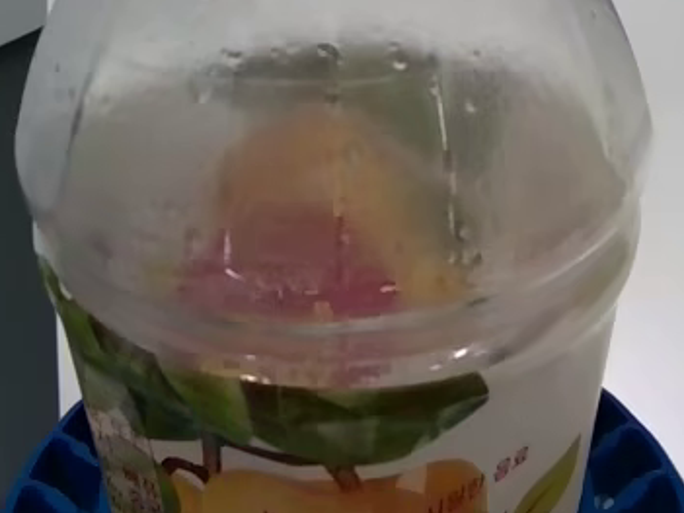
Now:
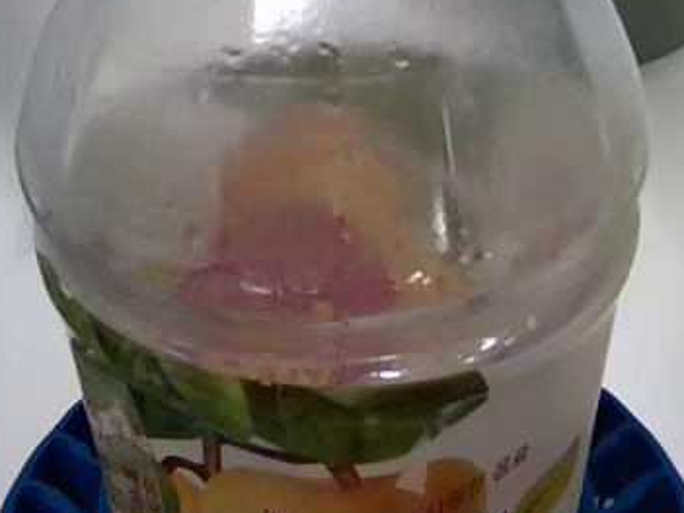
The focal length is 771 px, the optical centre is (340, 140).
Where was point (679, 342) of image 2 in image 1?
out of view
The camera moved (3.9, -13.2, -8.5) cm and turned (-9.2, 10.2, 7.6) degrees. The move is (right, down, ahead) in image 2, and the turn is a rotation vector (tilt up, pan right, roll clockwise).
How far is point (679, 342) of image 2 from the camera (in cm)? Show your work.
Match in image 1: out of view, so can't triangulate
Depth by eye: about 39.1 cm
